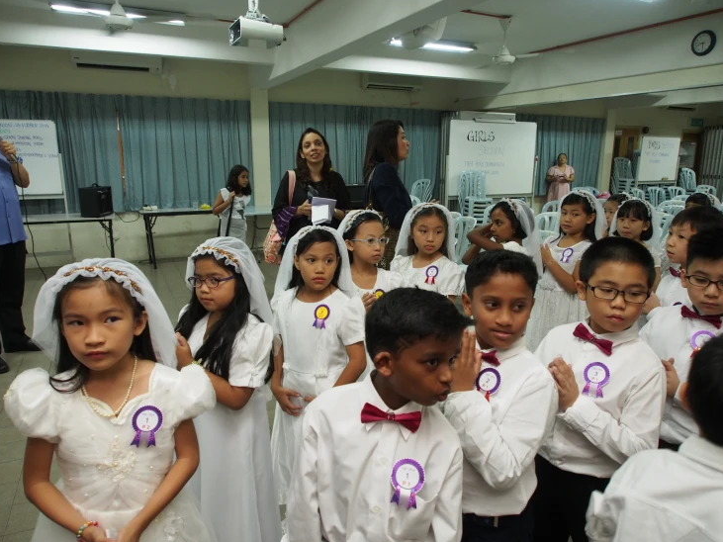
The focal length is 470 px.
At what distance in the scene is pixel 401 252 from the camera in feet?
8.30

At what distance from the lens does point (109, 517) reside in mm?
1026

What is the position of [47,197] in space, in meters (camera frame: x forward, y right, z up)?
(5.83, -3.88, 0.91)

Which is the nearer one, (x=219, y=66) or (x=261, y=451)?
(x=261, y=451)

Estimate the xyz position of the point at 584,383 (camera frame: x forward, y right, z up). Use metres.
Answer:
(1.20, 0.57, -0.29)

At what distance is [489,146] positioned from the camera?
871 centimetres

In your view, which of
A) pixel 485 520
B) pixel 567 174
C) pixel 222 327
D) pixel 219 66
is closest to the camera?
pixel 485 520

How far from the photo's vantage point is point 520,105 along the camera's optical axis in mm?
7902

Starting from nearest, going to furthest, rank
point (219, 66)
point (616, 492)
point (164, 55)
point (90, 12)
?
1. point (616, 492)
2. point (90, 12)
3. point (164, 55)
4. point (219, 66)

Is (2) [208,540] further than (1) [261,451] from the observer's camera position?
No

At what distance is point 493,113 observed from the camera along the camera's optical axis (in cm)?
867

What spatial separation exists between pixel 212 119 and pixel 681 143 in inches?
463

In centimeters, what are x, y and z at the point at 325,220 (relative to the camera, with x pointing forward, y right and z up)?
(247, -19, 27)

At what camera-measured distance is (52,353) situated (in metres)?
1.10

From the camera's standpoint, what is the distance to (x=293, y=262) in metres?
1.82

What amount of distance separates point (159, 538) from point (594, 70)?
7.23 metres

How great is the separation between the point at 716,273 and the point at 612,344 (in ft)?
1.38

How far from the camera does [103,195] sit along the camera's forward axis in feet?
18.6

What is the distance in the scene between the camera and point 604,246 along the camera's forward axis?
1.30 metres

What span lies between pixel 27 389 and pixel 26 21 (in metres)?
5.46

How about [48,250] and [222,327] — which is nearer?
[222,327]

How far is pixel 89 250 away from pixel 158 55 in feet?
9.16

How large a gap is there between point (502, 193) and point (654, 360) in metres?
8.30
